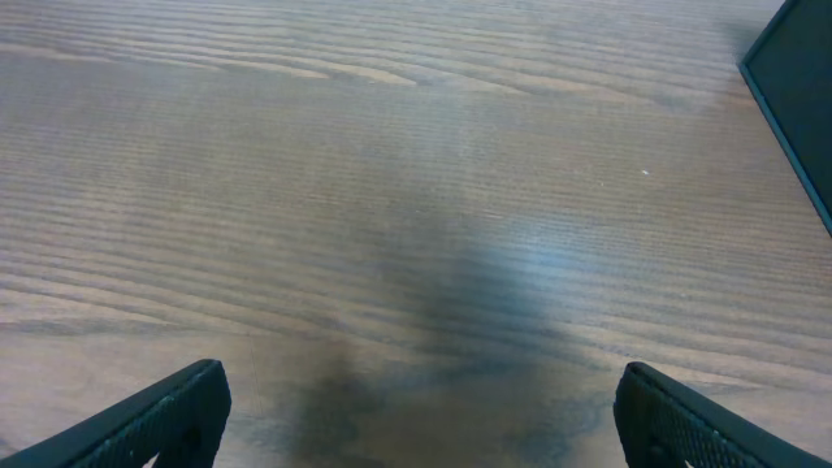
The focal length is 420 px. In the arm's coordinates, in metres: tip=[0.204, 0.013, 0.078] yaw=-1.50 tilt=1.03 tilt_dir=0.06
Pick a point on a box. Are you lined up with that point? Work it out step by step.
Box: pixel (794, 96)
Going straight down, the gripper lands at: (413, 437)
Error right in the picture ~ 0.230 m
Error up in the picture ~ 0.185 m
Picture right, in the arm's axes = (cos(yaw), sin(yaw)) = (cos(-1.50), sin(-1.50)) = (0.071, -0.997)
Picture up, in the arm's axes = (-sin(yaw), cos(yaw)) = (0.997, 0.071)
Move = error right * picture right + error up * picture up = 0.230 * (0.071, -0.997) + 0.185 * (0.997, 0.071) = (0.201, -0.216) m
New position = tip + move = (0.204, 0.013) + (0.201, -0.216) = (0.405, -0.203) m
Distance to move = sqrt(0.201**2 + (-0.216)**2) = 0.295 m
Lined up (within 0.02 m)? 0.295 >= 0.02, so no
